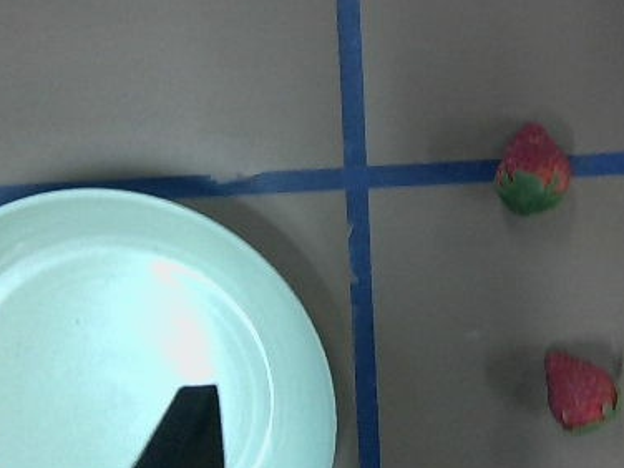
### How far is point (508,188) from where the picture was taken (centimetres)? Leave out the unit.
30.7

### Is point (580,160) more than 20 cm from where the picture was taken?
yes

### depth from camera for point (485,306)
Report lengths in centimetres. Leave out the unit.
34.5

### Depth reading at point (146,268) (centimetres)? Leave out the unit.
34.4

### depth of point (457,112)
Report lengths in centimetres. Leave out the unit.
32.9

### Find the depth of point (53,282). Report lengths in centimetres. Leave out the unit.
34.9

